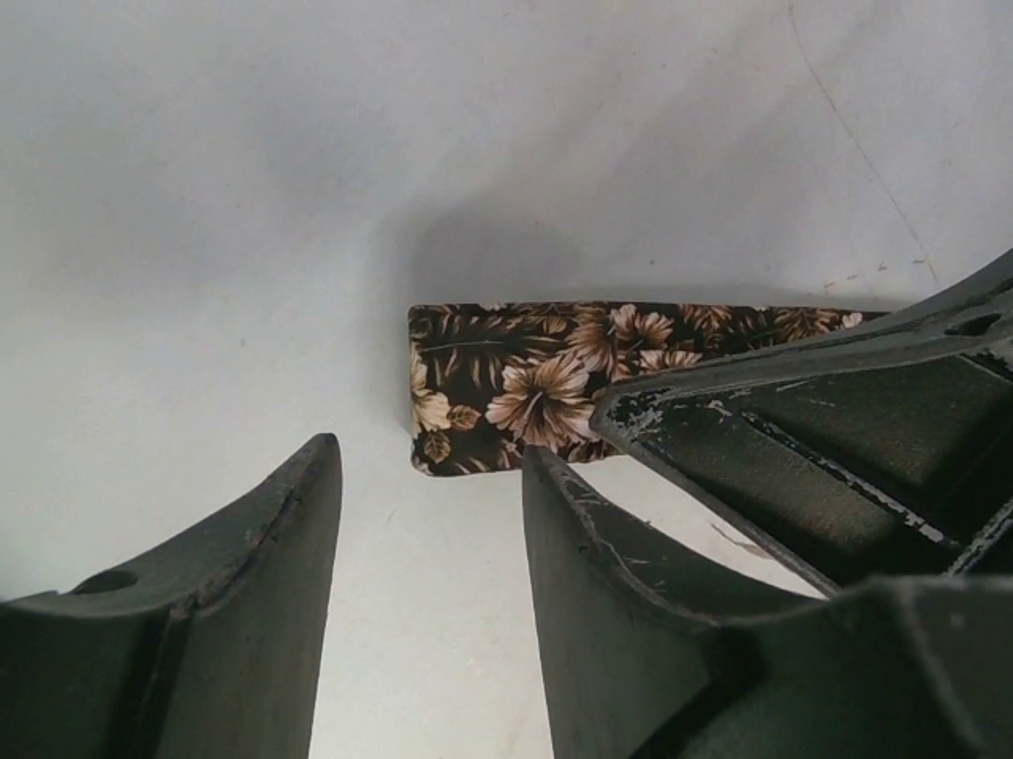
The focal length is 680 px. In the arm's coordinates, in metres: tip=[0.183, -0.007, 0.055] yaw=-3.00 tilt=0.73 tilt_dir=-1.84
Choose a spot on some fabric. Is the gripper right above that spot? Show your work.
Fabric: at (513, 362)
Going straight down, the gripper lands at: (368, 406)
Error right in the picture ~ 0.031 m
Error up in the picture ~ 0.017 m
Picture right, in the arm's axes = (cos(yaw), sin(yaw)) = (cos(-3.00), sin(-3.00)) = (-0.990, -0.141)
Picture up, in the arm's axes = (-sin(yaw), cos(yaw)) = (0.141, -0.990)
Move = error right * picture right + error up * picture up = 0.031 * (-0.990, -0.141) + 0.017 * (0.141, -0.990) = (-0.028, -0.021) m
Target = tip + move = (0.183, -0.007) + (-0.028, -0.021) = (0.155, -0.028) m
Length of the move = sqrt((-0.028)**2 + (-0.021)**2) = 0.035 m
Lined up (within 0.02 m)? 0.035 >= 0.02, so no
